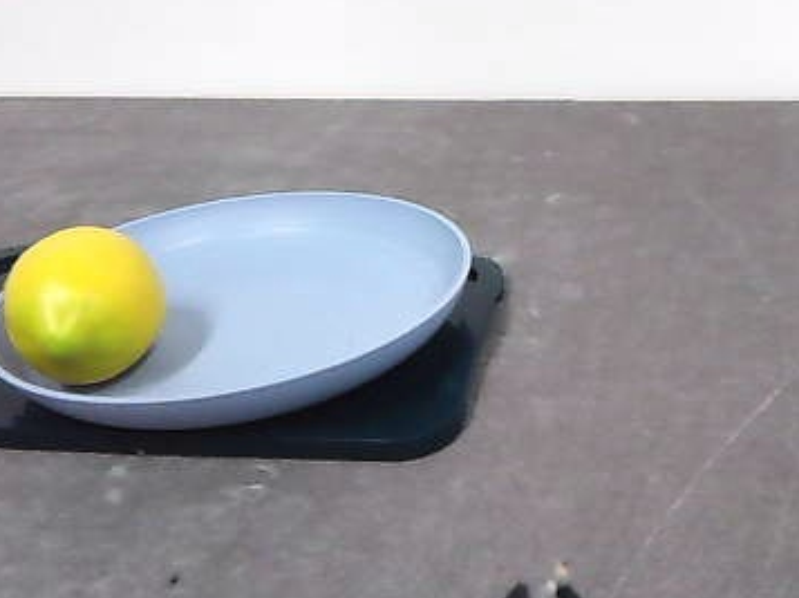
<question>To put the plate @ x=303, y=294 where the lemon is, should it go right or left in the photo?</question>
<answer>left</answer>
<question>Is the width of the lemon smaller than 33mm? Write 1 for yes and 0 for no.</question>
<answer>0</answer>
